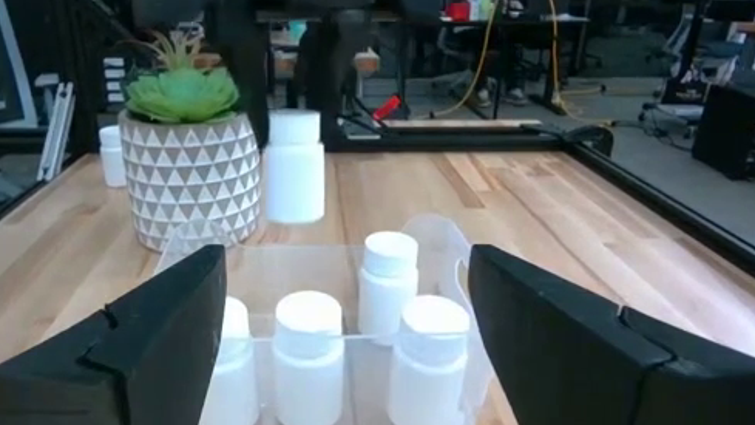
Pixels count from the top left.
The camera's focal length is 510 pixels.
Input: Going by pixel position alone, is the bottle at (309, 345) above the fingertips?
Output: No.
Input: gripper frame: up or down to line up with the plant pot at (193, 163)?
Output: Down.
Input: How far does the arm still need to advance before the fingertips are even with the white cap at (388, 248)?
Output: ~201 mm.
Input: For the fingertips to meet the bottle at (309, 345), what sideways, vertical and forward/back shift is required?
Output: Left 13 mm, down 104 mm, forward 110 mm.
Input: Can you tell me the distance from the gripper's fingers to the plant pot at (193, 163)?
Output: ~351 mm.
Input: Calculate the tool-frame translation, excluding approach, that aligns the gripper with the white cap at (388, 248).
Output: Right 38 mm, down 97 mm.
